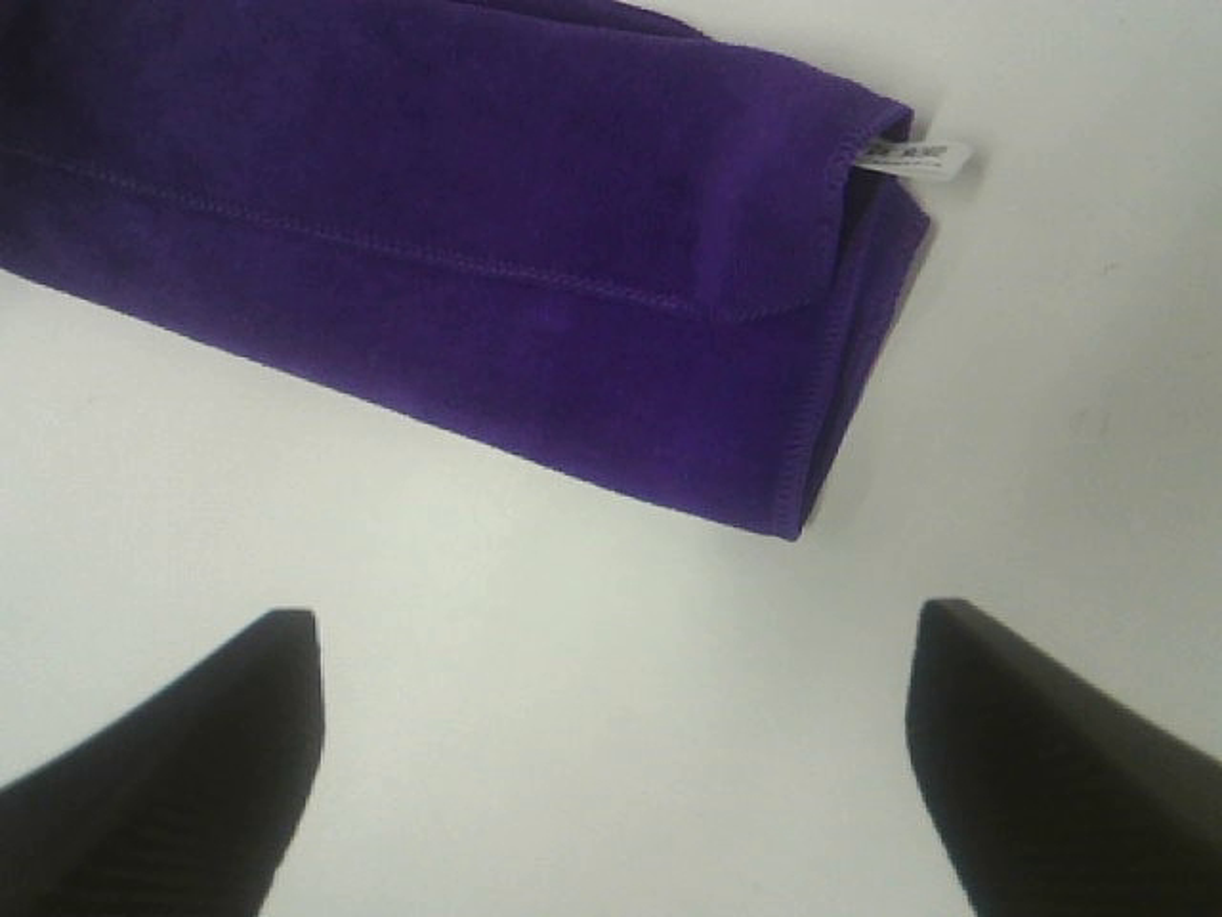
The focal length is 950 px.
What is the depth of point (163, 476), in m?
0.312
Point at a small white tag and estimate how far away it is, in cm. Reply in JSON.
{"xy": [936, 161], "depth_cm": 25.8}
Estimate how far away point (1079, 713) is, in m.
0.089
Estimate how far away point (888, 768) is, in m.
0.275
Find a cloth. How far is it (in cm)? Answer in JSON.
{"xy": [575, 234], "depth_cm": 26.3}
